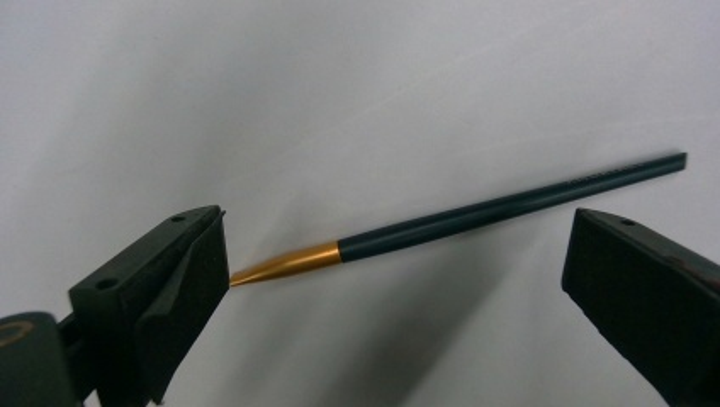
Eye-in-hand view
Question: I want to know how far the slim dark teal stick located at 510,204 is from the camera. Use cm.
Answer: 11.2

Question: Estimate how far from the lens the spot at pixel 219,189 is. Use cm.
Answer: 11.4

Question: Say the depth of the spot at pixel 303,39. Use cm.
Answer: 10.8

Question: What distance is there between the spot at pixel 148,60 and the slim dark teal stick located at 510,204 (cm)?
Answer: 11.7

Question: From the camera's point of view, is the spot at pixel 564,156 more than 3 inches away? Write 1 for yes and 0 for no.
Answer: 1

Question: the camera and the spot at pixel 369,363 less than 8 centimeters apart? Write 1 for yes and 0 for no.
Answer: 0

